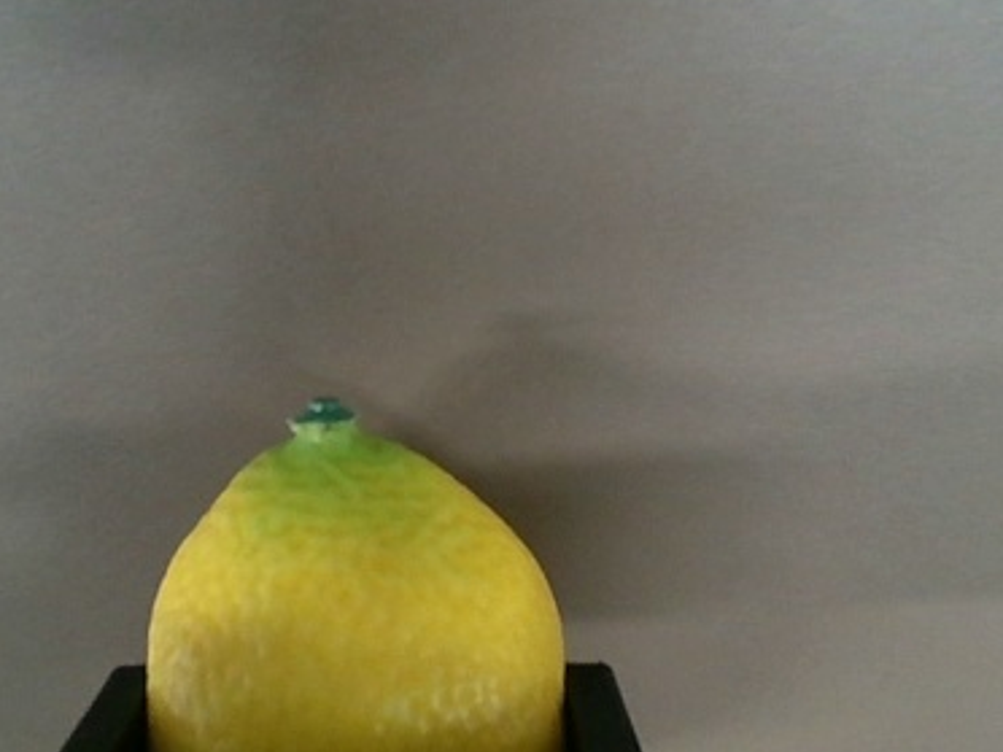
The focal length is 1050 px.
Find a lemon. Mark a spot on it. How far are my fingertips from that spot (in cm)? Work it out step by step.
Where the fingertips would meet: pixel (364, 704), depth ≈ 16.4 cm
Lemon: pixel (357, 672), depth ≈ 12.1 cm
Ahead = object depth - fingertip depth = 12.1 - 16.4 = -4.3 cm
Right of the fingertips ≈ 0.2 cm
Down from the fingertips ≈ -2.0 cm
Straight-line distance = √(ahead² + right² + down²) = √((-4.3)² + 0.2² + (-2.0)²) = 4.7 cm
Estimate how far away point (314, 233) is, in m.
0.158
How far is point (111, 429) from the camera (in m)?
0.177
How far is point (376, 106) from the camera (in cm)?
15.0
